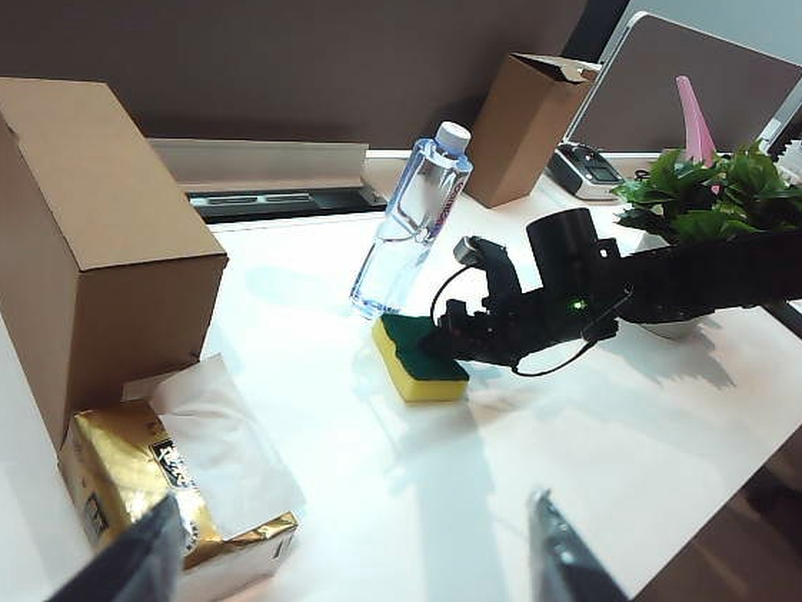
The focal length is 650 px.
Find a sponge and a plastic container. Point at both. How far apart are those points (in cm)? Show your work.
Sponge: at (423, 376), depth ≈ 63.2 cm
Plastic container: at (436, 173), depth ≈ 62.6 cm
Offset across the image ≈ 19.8 cm
Depth offset = 63.2 − 62.6 = 0.6 cm
Straight-line distance = √(offset across the image² + depth offset²) = √(19.8² + 0.6²) = 19.8 cm
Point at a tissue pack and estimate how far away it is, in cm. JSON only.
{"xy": [122, 462], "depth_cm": 40.8}
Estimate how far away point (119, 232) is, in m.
0.404
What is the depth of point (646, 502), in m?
0.653
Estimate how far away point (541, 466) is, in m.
0.637
